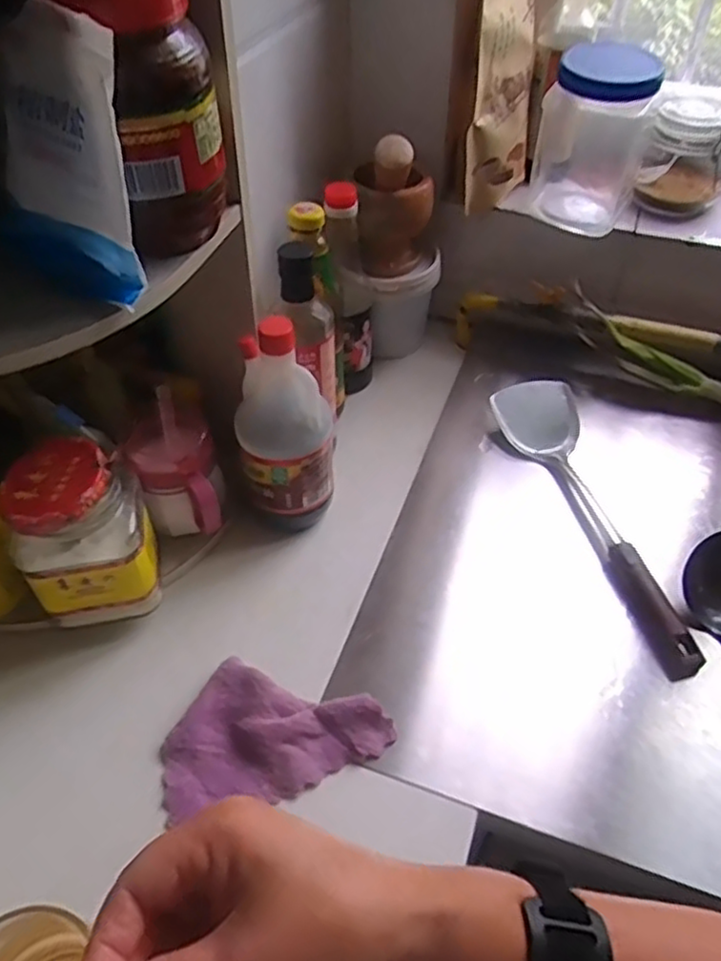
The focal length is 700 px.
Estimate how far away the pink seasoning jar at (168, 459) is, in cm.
64.9
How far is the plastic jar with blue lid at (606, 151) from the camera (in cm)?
76.4
